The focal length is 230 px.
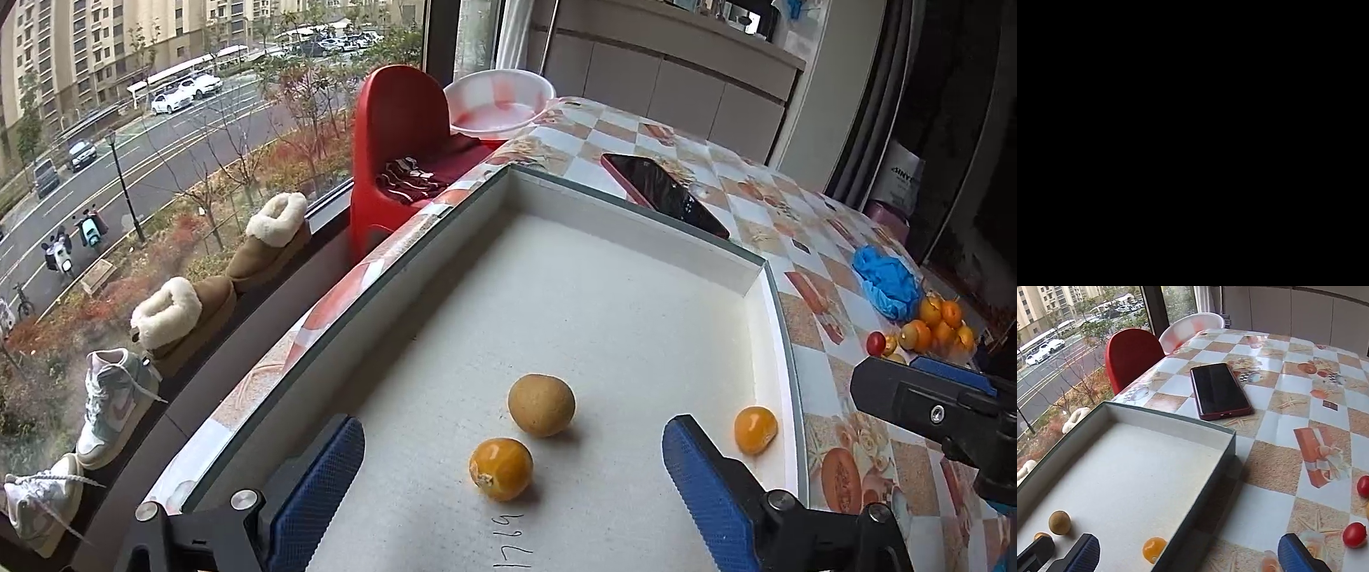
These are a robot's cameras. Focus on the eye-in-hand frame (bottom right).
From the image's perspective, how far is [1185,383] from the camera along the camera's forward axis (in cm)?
40.1

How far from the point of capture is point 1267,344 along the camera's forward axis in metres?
0.52

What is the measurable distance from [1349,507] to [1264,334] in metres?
0.53

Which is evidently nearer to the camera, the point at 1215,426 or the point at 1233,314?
the point at 1215,426

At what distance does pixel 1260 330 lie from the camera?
151.1 centimetres

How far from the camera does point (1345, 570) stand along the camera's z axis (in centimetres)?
13.3

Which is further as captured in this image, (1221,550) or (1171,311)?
(1171,311)

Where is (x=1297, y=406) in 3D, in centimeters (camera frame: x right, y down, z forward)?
(15.4, -3.9, 31.3)

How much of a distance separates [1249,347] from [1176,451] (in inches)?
14.53

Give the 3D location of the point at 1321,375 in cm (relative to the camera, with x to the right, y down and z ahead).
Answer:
(24.6, -11.4, 38.3)

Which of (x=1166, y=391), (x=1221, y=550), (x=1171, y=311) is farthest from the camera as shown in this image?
(x=1171, y=311)

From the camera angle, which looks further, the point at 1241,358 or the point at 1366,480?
the point at 1241,358

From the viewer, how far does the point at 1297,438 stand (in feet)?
0.86

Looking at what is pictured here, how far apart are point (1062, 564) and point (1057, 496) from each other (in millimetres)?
202

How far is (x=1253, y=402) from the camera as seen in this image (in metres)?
0.33

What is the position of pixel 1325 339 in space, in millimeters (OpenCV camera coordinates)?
(905, -668, 1297)

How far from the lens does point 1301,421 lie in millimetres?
285

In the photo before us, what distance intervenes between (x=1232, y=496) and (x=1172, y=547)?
0.08 meters

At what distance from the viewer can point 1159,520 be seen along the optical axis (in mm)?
199

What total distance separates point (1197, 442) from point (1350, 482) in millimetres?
187

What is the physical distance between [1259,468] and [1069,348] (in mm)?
1060

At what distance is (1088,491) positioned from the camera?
0.24 metres

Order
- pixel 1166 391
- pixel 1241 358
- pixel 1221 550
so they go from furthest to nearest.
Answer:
pixel 1241 358
pixel 1166 391
pixel 1221 550
